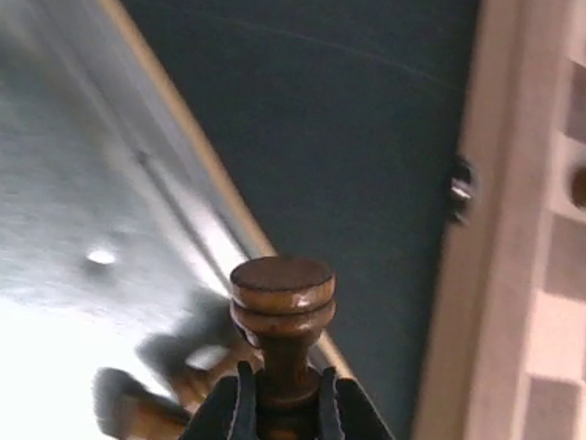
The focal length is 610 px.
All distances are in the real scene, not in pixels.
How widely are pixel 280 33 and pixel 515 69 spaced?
0.297ft

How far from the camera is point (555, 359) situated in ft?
0.756

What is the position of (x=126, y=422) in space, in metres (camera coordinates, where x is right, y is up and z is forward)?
(-0.045, -0.055, 0.167)

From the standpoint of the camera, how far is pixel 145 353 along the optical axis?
182 mm

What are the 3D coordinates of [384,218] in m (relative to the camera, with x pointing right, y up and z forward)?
(0.034, 0.001, 0.226)

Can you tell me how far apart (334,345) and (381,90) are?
0.310ft

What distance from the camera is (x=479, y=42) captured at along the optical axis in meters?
0.248

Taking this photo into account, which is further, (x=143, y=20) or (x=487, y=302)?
(x=487, y=302)

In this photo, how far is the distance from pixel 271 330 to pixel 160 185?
11.0cm

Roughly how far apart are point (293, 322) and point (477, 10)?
20.8 centimetres

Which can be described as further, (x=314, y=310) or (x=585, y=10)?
(x=585, y=10)

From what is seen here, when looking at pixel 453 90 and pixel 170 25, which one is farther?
pixel 453 90

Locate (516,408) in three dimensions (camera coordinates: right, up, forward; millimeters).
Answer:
(80, -67, 221)

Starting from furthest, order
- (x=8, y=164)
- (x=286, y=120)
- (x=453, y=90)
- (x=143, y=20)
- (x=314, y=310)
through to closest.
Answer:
(x=453, y=90)
(x=286, y=120)
(x=143, y=20)
(x=8, y=164)
(x=314, y=310)

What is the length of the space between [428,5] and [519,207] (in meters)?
0.086

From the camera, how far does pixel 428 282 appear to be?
0.770 feet

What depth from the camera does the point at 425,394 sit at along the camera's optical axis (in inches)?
9.03

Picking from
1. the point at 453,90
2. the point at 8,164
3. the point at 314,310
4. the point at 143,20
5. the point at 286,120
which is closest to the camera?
the point at 314,310

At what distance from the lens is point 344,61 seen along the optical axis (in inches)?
8.63

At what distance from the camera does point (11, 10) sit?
0.166 meters

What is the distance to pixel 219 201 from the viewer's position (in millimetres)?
141

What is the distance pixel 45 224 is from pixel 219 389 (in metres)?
0.107

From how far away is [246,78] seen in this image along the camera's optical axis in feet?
0.661
